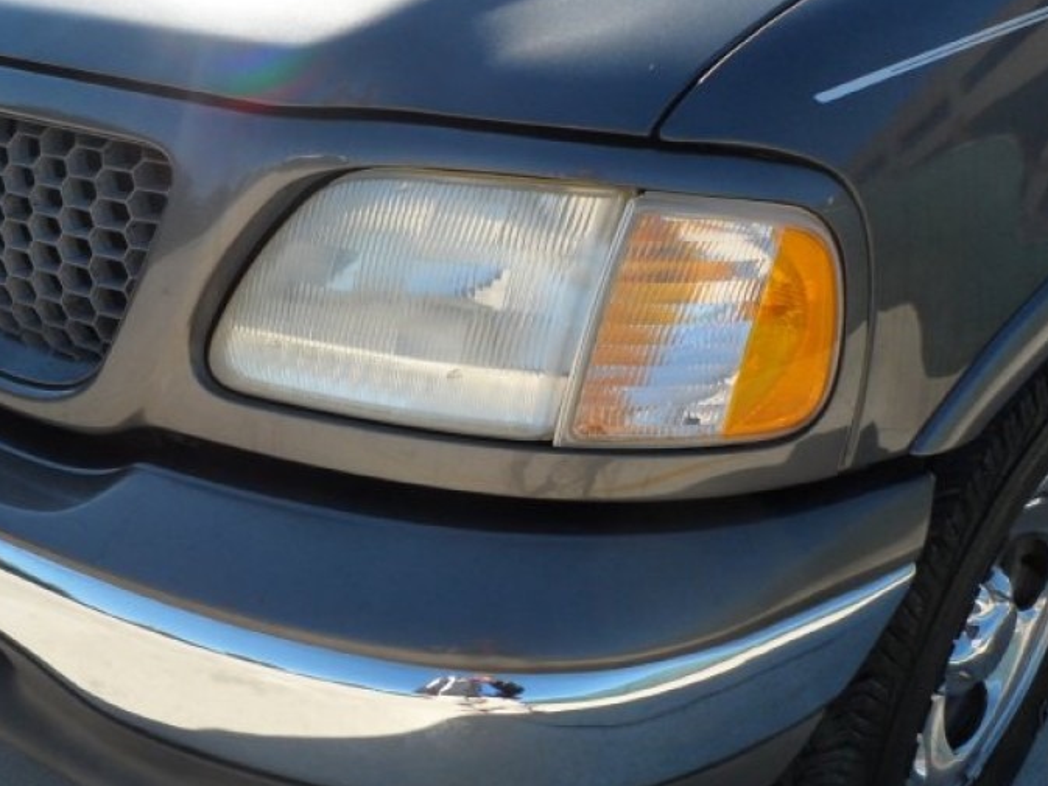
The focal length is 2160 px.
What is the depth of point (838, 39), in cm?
185.6
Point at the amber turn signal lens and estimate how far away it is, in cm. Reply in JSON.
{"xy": [710, 330], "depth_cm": 185.8}
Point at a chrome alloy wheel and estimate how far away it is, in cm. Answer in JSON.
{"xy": [1000, 645], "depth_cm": 246.1}
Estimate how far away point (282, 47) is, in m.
1.887
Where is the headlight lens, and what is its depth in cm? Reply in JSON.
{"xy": [536, 312], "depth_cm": 186.1}
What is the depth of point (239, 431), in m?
1.943
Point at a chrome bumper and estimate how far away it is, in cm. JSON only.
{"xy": [240, 662], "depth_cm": 184.4}
